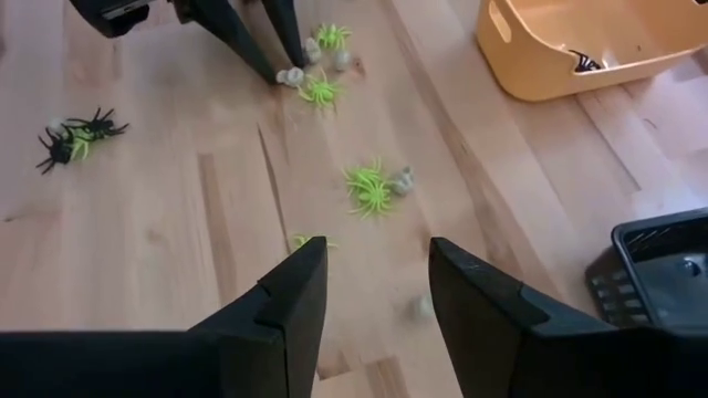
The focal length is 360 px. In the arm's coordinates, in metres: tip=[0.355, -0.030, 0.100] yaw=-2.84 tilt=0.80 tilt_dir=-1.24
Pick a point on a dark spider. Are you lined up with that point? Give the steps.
Dark spider: at (60, 148)
Spot straight below the gripper: (376, 306)
Gap right in the picture: about -0.208 m
Gap up in the picture: about 0.098 m
Picture right, in the arm's axes = (cos(yaw), sin(yaw)) = (cos(-2.84), sin(-2.84)) = (-0.955, -0.297)
Picture up, in the arm's axes = (-sin(yaw), cos(yaw)) = (0.297, -0.955)
Move = gap right * picture right + gap up * picture up = -0.208 * (-0.955, -0.297) + 0.098 * (0.297, -0.955) = (0.228, -0.032) m
Target = tip + move = (0.355, -0.030) + (0.228, -0.032) = (0.583, -0.062) m
Length of the move = sqrt(0.228^2 + (-0.032)^2) = 0.230 m
Lined up (within 0.02 m)? 0.230 >= 0.02, so no
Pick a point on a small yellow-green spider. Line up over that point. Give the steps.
Small yellow-green spider: at (333, 34)
Spot straight below the gripper: (376, 306)
Gap right in the picture: about -0.029 m
Gap up in the picture: about 0.203 m
Picture right, in the arm's axes = (cos(yaw), sin(yaw)) = (cos(-2.84), sin(-2.84)) = (-0.955, -0.297)
Picture up, in the arm's axes = (-sin(yaw), cos(yaw)) = (0.297, -0.955)
Move = gap right * picture right + gap up * picture up = -0.029 * (-0.955, -0.297) + 0.203 * (0.297, -0.955) = (0.088, -0.185) m
Target = tip + move = (0.355, -0.030) + (0.088, -0.185) = (0.443, -0.215) m
Length of the move = sqrt(0.088^2 + (-0.185)^2) = 0.205 m
Already lined up (within 0.02 m)? 0.205 >= 0.02, so no
